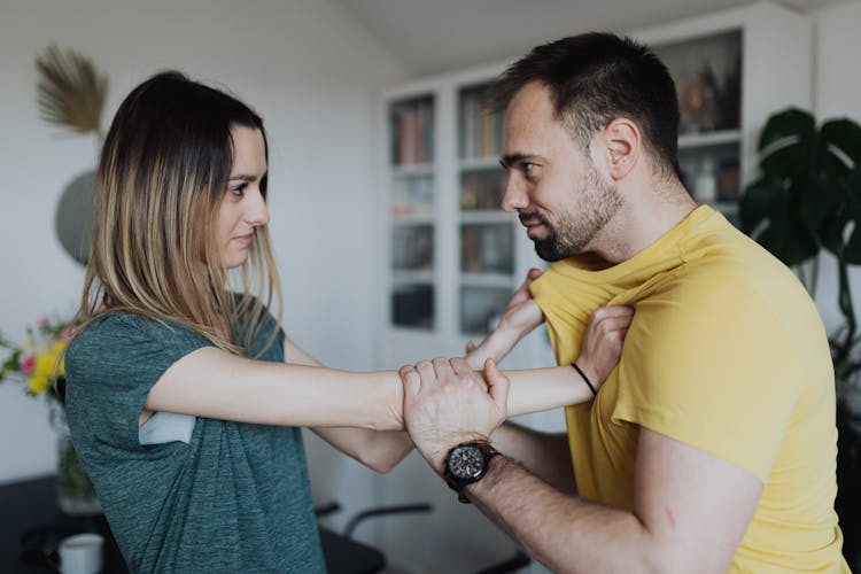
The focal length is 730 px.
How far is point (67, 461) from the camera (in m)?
2.154
